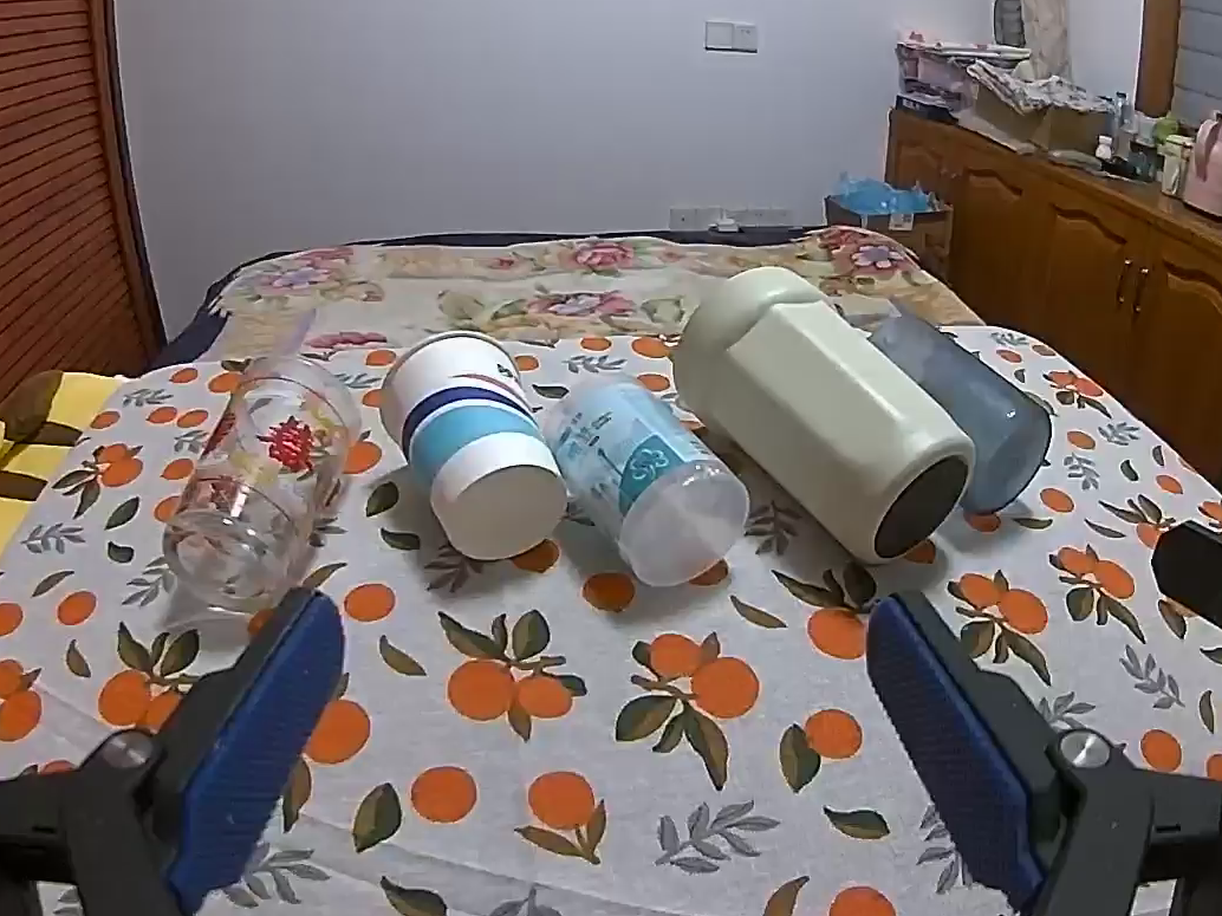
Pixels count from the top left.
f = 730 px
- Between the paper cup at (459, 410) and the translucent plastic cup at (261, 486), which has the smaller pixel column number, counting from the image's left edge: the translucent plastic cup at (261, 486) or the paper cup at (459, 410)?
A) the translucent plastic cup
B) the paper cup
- A)
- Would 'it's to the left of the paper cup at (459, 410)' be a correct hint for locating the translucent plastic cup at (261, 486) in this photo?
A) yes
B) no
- A)
